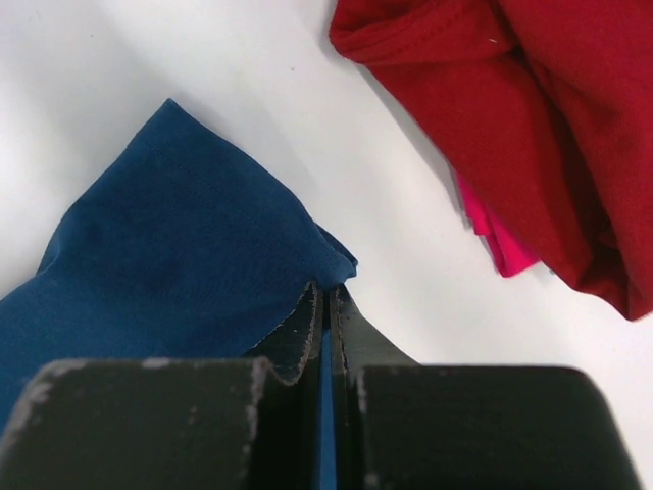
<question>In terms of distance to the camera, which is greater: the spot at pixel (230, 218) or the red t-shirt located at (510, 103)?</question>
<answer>The spot at pixel (230, 218).</answer>
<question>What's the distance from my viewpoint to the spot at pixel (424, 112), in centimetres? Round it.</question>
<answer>15 cm.</answer>
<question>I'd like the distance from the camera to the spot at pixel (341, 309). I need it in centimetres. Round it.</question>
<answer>11 cm.</answer>
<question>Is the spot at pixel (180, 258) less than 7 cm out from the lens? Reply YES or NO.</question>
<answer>NO.</answer>
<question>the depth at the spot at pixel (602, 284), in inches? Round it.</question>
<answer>6 in.</answer>
